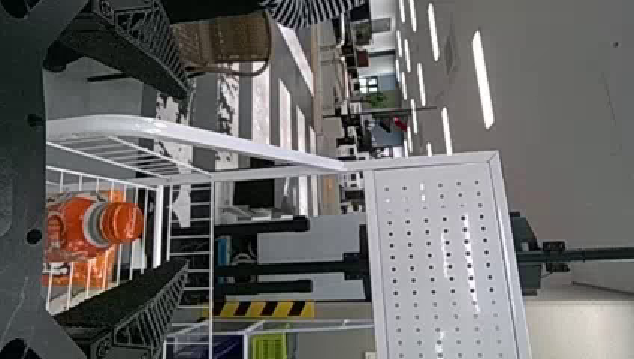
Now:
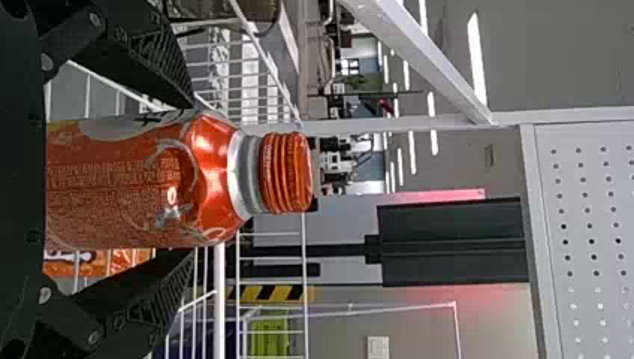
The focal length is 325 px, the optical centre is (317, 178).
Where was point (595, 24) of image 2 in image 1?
[584, 41]
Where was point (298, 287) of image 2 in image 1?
[299, 304]
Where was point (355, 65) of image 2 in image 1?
[373, 82]
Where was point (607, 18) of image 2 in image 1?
[594, 35]
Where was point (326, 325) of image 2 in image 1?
[326, 340]
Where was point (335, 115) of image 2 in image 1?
[353, 134]
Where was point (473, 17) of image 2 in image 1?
[476, 34]
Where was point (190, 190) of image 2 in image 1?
[63, 234]
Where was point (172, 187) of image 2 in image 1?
[54, 233]
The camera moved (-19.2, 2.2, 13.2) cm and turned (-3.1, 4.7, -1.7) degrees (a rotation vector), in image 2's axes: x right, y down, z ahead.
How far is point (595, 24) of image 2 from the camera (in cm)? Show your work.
Match in image 1: (584, 41)
Lens distortion: small
Without the rotation = (584, 41) rotated by (3.1, -4.7, 1.7) degrees = (551, 36)
Shift in x = 551 - 595 = -44 px
Pixels from centre = 551 - 317 = 234 px
Depth = (focal length * move right - pixels from centre * move ahead) / shift = (325 * (-19.2) - 234 * 13.2) / (-44) = (-6240 - 3088.8) / (-44) = -9328.8 / (-44) = 212.0 cm
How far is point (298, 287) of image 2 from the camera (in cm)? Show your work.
Match in image 1: (299, 304)
Lens distortion: small
Without the rotation = (299, 304) rotated by (3.1, -4.7, 1.7) degrees = (269, 284)
Shift in x = 269 - 298 = -29 px
Pixels from centre = 269 - 317 = -48 px
Depth = (focal length * move right - pixels from centre * move ahead) / shift = (325 * (-19.2) - (-48) * 13.2) / (-29) = (-6240 - (-633.6)) / (-29) = -5606.4 / (-29) = 193.3 cm
